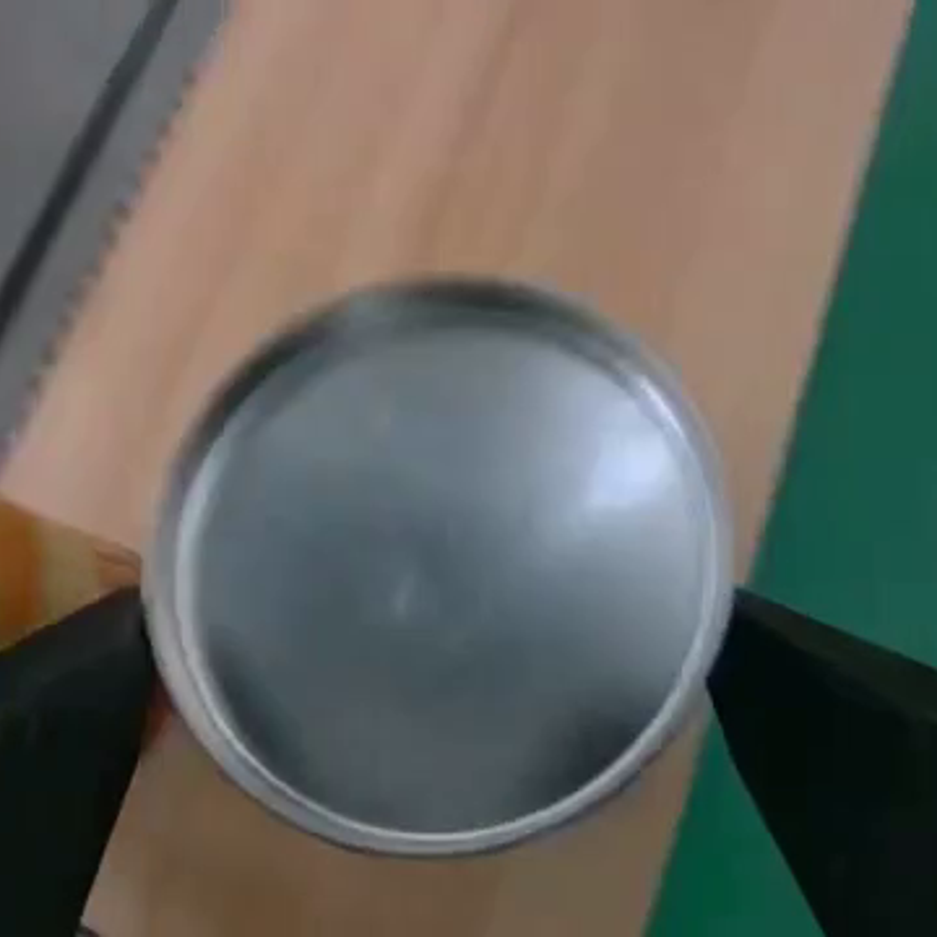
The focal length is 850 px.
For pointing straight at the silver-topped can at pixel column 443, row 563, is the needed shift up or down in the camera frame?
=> Head up to aim at the silver-topped can at pixel column 443, row 563.
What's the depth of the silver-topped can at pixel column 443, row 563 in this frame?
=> 9.7 centimeters or so.
